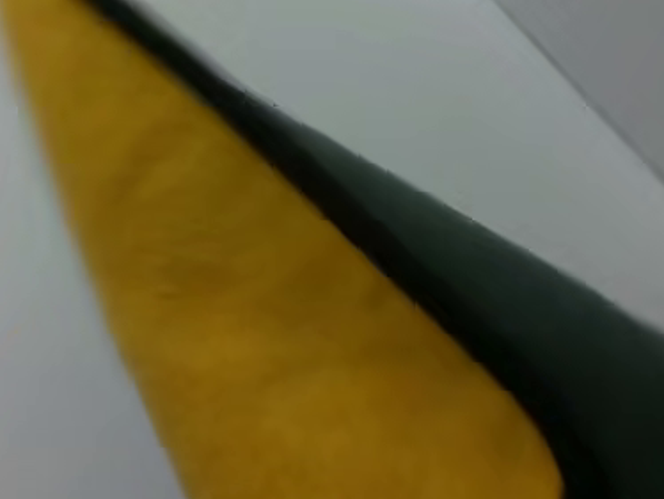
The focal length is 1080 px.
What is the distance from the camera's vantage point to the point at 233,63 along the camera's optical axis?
69.8 cm

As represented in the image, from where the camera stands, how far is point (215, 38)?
69.9cm

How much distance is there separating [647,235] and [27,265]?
1.554 ft

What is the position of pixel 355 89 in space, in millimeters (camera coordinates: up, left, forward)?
(110, -17, 745)

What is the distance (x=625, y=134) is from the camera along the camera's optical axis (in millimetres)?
863

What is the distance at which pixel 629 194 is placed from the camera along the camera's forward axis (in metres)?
0.841

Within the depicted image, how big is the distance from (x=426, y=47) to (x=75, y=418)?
1.319 feet

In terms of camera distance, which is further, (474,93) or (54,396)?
(474,93)

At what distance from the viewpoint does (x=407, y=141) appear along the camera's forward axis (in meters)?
0.749

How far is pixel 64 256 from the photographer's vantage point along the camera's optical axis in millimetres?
577

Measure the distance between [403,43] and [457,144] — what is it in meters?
0.086

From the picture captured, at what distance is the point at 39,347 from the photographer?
54.9 centimetres

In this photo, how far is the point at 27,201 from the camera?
0.578 meters

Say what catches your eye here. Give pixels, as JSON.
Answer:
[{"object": "towel", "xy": [263, 350]}]

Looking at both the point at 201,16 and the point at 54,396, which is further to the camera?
the point at 201,16

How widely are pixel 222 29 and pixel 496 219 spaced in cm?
22.8

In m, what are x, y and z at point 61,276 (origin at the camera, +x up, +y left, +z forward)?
(-0.015, 0.145, 0.571)

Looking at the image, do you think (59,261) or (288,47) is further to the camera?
(288,47)
